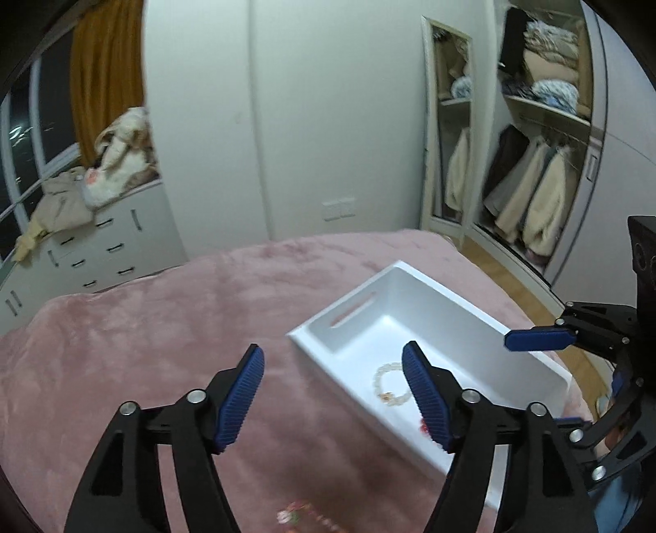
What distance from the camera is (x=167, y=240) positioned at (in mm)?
1176

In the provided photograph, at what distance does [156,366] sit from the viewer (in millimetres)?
304

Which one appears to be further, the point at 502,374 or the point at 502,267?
the point at 502,267

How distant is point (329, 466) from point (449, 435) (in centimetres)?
23.2

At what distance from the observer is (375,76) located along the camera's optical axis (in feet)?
2.717

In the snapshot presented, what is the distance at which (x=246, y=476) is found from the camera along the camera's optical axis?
0.214 metres

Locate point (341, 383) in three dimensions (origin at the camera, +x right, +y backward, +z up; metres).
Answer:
(0.010, -0.206, -0.087)

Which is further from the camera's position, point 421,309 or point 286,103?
point 286,103

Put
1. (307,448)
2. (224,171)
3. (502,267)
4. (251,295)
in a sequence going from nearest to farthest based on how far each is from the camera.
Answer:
1. (307,448)
2. (251,295)
3. (224,171)
4. (502,267)

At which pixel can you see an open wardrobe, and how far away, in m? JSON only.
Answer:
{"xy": [533, 185], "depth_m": 1.048}

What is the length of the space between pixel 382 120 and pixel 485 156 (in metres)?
0.787

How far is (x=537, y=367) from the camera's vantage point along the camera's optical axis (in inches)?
7.97

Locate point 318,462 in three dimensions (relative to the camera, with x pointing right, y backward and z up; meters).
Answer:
(-0.013, -0.230, -0.202)

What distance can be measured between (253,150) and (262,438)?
0.895 metres

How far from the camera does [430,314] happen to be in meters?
0.315

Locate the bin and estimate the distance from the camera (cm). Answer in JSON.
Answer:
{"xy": [447, 295], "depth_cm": 28.3}

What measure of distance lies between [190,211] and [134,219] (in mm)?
534

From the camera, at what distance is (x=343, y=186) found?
1162 mm

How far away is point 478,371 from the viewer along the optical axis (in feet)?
0.922
